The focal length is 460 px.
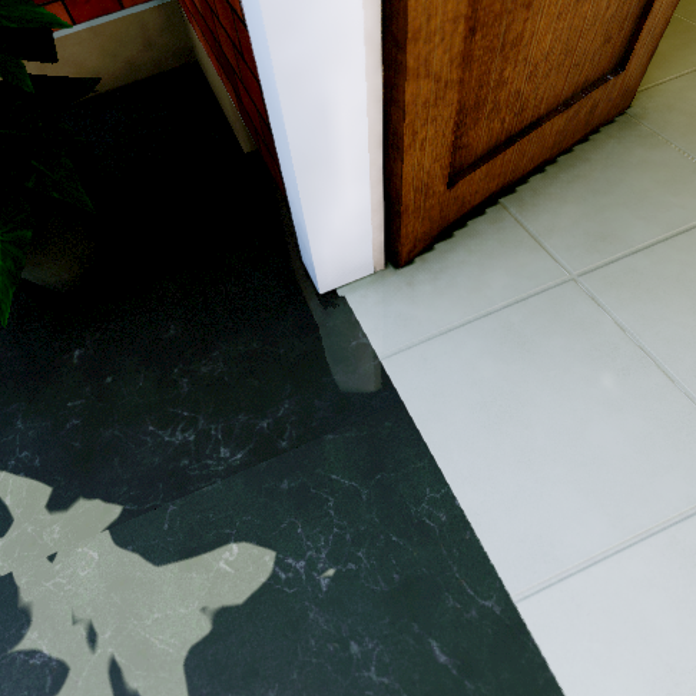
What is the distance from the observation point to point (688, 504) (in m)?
0.88

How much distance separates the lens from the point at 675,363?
101cm

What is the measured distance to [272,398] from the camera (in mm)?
1027

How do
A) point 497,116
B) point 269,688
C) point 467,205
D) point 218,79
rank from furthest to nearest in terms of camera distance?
point 218,79, point 467,205, point 497,116, point 269,688

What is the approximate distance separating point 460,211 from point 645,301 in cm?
46

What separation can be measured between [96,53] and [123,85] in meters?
0.20

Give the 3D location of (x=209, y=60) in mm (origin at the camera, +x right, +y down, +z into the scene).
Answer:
(-598, -1244, 1836)

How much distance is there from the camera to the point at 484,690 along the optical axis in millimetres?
773

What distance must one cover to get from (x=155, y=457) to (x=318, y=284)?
1.77 feet

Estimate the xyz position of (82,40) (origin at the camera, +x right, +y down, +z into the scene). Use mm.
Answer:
(-1374, -1591, 2135)

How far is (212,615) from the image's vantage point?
0.84 meters

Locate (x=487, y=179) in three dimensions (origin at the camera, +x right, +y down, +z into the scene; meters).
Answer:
(0.35, -0.43, 1.15)

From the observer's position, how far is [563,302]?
43.2 inches

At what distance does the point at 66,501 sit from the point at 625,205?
1.51 meters

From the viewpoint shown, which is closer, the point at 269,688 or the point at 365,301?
the point at 269,688

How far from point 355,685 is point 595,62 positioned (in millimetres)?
1426

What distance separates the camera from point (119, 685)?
794 mm

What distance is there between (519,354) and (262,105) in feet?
2.76

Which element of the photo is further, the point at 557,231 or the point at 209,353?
the point at 557,231

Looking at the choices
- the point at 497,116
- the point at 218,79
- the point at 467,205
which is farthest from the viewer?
the point at 218,79

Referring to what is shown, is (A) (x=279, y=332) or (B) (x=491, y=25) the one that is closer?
(B) (x=491, y=25)

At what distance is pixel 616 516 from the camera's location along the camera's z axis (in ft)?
2.89

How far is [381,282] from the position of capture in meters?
1.16
